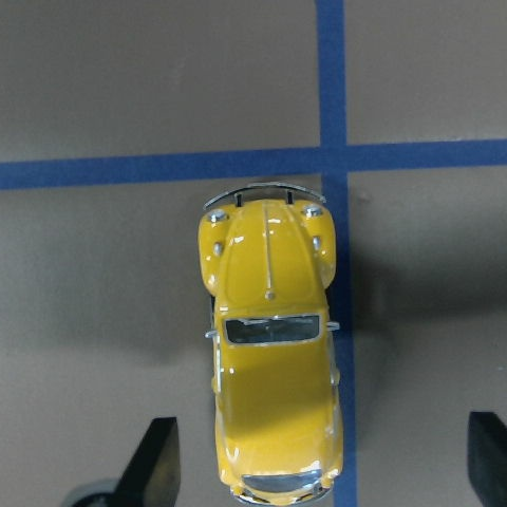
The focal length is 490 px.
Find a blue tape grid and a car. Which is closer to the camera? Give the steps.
Blue tape grid: at (336, 158), depth ≈ 18.8 cm
Car: at (265, 245), depth ≈ 16.4 cm
Depths: 16.4 < 18.8
Answer: car
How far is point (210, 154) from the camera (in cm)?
18.6
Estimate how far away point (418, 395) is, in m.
0.205
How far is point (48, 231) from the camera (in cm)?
18.8
